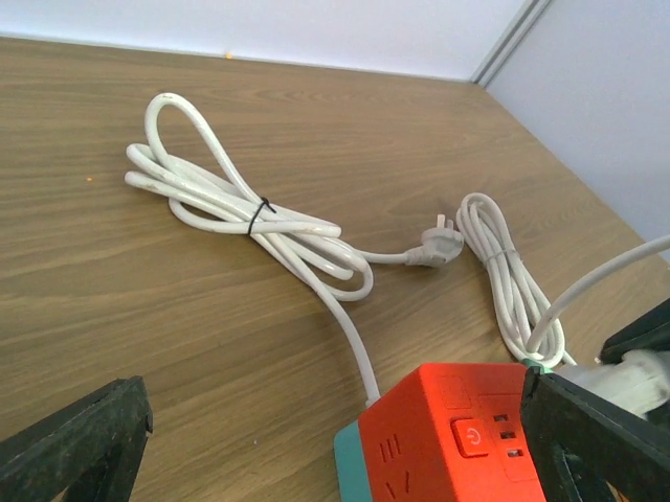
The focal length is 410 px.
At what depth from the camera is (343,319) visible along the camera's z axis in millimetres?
256

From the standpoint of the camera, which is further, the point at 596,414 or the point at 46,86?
the point at 46,86

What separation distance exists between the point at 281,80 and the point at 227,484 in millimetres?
385

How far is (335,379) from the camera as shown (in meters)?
0.24

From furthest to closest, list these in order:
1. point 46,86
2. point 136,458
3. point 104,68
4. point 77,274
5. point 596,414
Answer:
1. point 104,68
2. point 46,86
3. point 77,274
4. point 136,458
5. point 596,414

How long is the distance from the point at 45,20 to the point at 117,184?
183 mm

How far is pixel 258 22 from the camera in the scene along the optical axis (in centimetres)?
43.5

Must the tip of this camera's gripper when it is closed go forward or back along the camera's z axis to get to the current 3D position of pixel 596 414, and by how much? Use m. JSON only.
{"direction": "back", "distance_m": 0.022}

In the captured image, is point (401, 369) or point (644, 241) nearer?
point (401, 369)

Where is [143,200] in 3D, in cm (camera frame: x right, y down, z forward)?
(-12.2, -3.5, 26.2)

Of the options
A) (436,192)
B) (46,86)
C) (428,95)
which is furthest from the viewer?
(428,95)

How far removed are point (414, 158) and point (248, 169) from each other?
0.678 feet

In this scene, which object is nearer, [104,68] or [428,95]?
[104,68]

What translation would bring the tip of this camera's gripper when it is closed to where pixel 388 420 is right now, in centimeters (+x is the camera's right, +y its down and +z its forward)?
(2.3, 3.5, 7.7)

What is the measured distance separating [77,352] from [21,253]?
2.52 inches

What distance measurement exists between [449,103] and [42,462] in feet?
2.11

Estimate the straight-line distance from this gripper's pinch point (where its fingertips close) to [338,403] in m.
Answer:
0.15

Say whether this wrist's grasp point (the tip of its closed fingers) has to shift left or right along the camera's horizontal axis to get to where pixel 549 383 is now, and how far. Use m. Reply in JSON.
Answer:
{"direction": "right", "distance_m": 0.045}

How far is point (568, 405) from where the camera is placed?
8.0 centimetres

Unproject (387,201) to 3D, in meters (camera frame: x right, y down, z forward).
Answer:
(0.050, -0.050, 0.379)

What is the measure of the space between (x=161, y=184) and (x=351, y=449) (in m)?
0.18

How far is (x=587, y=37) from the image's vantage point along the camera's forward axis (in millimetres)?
645

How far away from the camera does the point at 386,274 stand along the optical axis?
31.7cm

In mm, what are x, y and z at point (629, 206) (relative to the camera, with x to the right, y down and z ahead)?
(473, -78, 649)

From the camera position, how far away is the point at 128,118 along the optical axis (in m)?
0.30

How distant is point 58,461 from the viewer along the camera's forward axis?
0.07 meters

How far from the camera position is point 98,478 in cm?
8.3
